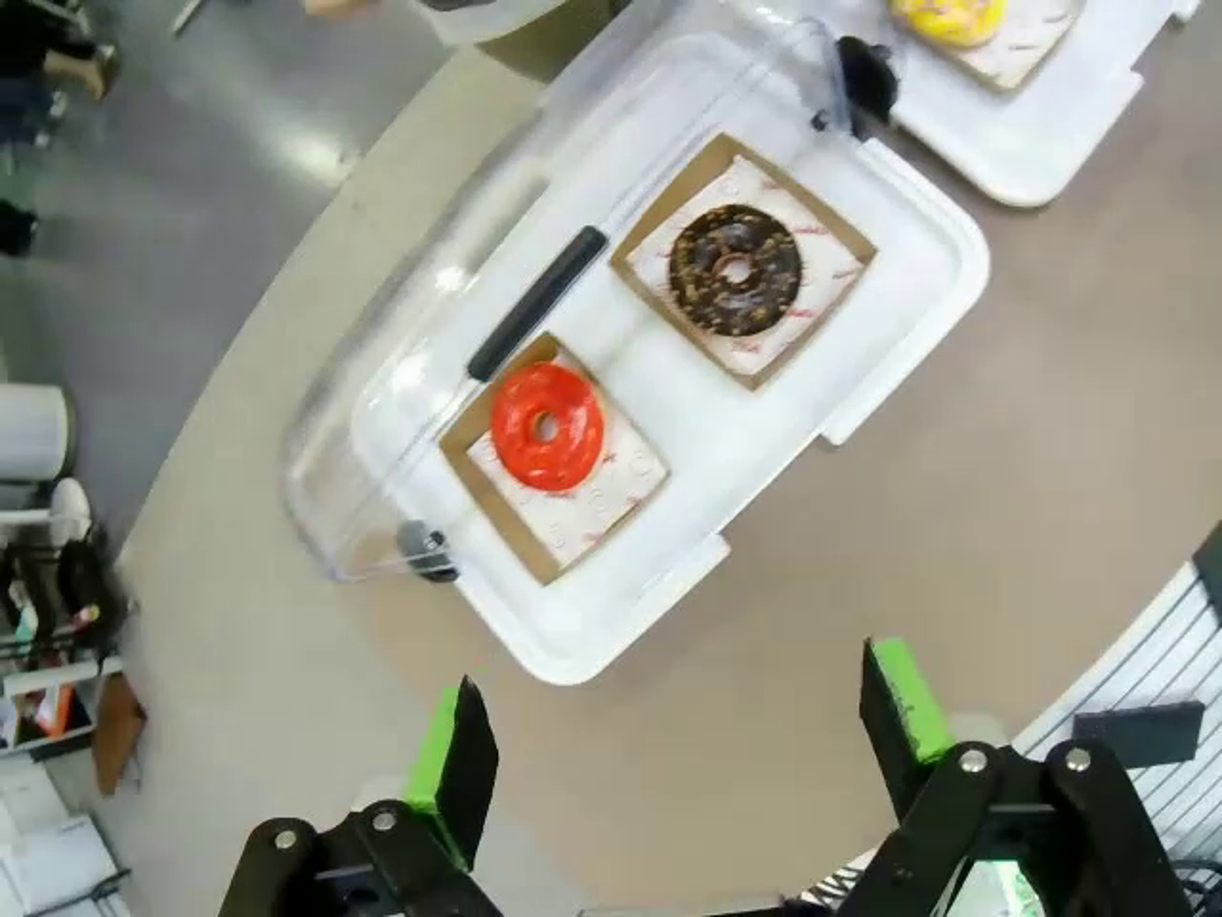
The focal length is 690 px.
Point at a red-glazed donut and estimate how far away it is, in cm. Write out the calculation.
Position in the image: (545, 409)
Edges: (547, 363), (547, 490)
Size in pixels = 490 - 363 = 127 px
Physical size ≈ 9.0 cm
Distance from the camera = focal length × physical size / size in pixels = 690 × 9.0 / 127 = 48.9 cm
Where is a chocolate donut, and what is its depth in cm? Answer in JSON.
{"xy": [736, 262], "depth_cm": 44.9}
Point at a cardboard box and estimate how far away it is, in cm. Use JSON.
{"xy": [728, 151], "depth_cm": 46.4}
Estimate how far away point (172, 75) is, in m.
2.057
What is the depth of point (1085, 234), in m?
0.393
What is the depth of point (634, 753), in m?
0.509
